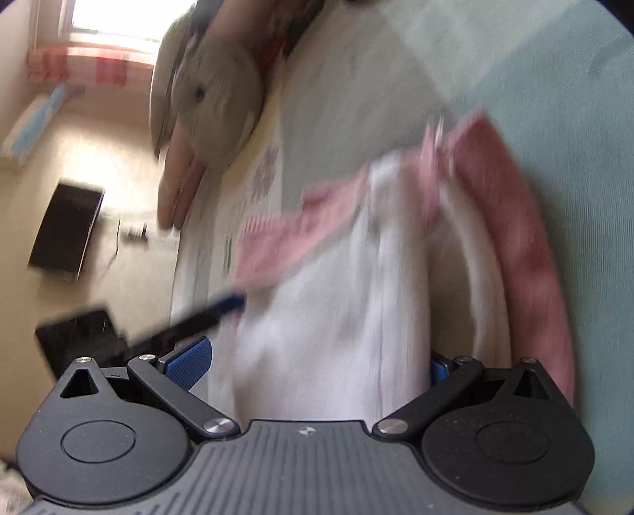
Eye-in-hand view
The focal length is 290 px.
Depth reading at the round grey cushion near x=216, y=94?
0.551m
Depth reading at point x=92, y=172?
1.853m
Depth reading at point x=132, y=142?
2.148m
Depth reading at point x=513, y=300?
0.101m
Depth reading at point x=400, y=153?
0.190m
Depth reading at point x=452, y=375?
0.077m
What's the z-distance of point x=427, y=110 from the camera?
0.170m
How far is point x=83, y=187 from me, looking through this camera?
1.680m
